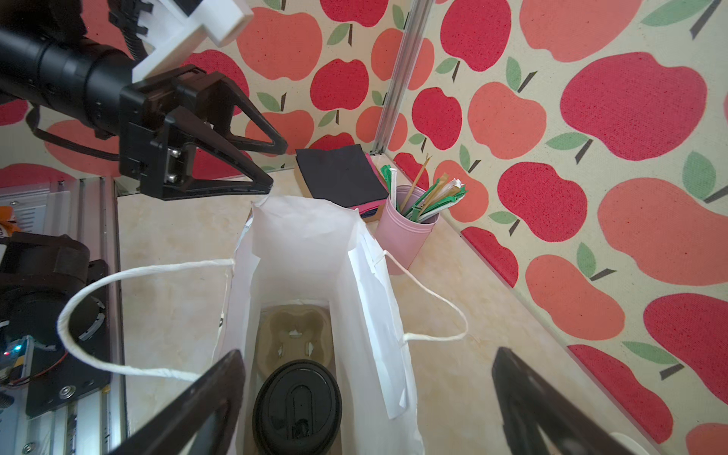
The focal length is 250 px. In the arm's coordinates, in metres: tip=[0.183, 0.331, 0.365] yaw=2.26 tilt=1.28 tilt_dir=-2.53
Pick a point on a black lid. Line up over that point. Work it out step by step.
Black lid: at (297, 411)
Where the gripper would land: (311, 445)
Gap right in the image ≈ -0.017 m
Gap up in the image ≈ 0.023 m
Image right, in the arm's axes = (cos(yaw), sin(yaw)) = (cos(2.26), sin(2.26)) = (-0.636, 0.772)
Image up, in the arm's axes = (-sin(yaw), cos(yaw)) = (-0.772, -0.636)
Move = gap right × image right + gap up × image up = -0.017 × (-0.636, 0.772) + 0.023 × (-0.772, -0.636) = (-0.007, -0.028) m
Target = tip + move = (0.183, 0.331) + (-0.007, -0.028) = (0.176, 0.303) m
Length of the move = √((-0.007)² + (-0.028)²) = 0.029 m
Lined up already (within 0.02 m)? 0.029 ≥ 0.02, so no
